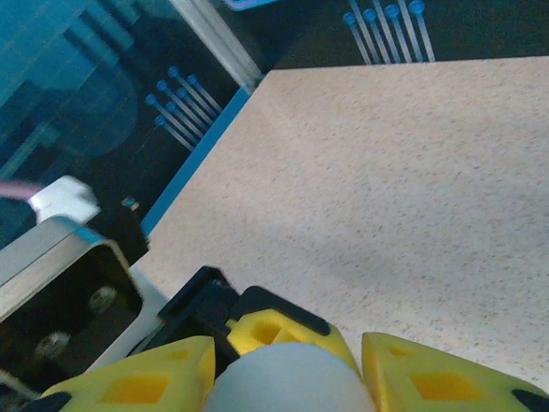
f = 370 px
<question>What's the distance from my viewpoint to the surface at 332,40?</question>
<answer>24.0 inches</answer>
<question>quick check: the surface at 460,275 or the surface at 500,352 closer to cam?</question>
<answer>The surface at 500,352</answer>
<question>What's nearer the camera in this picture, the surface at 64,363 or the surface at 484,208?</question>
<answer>The surface at 64,363</answer>
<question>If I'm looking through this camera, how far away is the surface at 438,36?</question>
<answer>19.1 inches</answer>
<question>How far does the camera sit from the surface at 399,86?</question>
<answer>21.0 inches</answer>
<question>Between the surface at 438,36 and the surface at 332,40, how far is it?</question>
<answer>7.1 inches</answer>
